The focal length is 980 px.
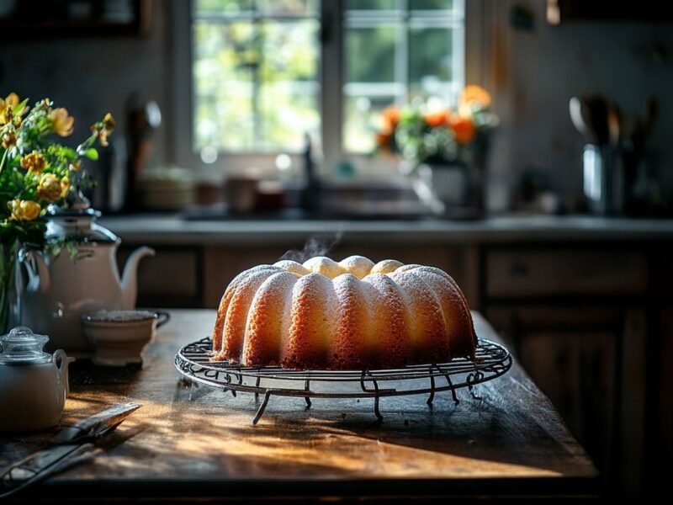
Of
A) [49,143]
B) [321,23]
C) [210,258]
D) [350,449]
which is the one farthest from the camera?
[321,23]

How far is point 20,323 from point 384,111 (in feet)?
7.18

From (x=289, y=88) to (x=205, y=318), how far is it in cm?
172

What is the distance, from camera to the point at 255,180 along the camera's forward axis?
3242 millimetres

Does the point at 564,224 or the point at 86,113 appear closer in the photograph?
the point at 564,224

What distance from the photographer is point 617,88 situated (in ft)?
11.6

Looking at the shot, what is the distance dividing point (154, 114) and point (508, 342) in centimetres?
145

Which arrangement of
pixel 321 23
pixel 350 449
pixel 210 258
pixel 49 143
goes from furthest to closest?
1. pixel 321 23
2. pixel 210 258
3. pixel 49 143
4. pixel 350 449

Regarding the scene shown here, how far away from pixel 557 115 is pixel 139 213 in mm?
1527

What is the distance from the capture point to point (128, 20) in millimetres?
3340

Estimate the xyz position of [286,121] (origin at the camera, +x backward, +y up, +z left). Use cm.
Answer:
(-355, 48, 18)

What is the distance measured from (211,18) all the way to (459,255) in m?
1.32

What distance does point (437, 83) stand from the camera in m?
3.55

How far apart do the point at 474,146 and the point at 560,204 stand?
0.35 m

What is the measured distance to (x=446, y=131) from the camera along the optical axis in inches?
130

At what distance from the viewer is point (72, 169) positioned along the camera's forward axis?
1.44m

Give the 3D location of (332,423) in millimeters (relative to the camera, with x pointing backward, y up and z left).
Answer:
(-1185, -207, 5)

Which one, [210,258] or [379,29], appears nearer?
[210,258]

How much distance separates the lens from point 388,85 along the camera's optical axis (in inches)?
140

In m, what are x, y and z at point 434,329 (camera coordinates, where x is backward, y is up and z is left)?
(-1.26, -0.10, -0.13)

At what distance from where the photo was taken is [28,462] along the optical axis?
1.01 m

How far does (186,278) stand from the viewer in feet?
9.41

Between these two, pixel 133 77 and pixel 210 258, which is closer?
pixel 210 258
